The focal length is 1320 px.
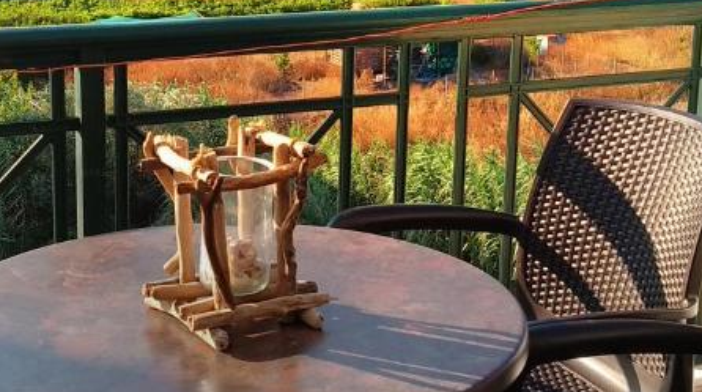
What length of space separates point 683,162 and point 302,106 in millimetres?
729

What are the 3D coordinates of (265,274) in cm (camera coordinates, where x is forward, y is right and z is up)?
(156, -10, -9)

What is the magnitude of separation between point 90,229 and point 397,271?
32.6 inches

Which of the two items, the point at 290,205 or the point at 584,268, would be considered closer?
the point at 290,205

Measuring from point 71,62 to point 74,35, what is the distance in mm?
64

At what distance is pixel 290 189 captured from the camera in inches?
61.0

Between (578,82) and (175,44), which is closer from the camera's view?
(175,44)

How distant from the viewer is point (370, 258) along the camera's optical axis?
1.81 m

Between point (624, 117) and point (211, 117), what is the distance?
74 centimetres

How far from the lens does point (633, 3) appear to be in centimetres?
274

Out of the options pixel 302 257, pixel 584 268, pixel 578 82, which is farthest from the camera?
pixel 578 82

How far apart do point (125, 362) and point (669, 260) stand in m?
1.04

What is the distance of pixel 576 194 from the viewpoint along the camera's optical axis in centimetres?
232

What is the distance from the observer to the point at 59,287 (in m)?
1.68

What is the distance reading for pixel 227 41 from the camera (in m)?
2.34

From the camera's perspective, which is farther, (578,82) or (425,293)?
(578,82)

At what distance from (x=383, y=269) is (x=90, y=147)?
771 mm

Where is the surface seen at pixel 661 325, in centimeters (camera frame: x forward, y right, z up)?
(183, 43, -18)

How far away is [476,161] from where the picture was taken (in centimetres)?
1150

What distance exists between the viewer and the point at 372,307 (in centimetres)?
163

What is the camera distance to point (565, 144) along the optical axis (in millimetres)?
2336

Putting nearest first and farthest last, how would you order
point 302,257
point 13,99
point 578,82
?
point 302,257 → point 578,82 → point 13,99

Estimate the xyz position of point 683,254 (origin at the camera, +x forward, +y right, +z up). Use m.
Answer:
(2.13, 0.54, -0.09)
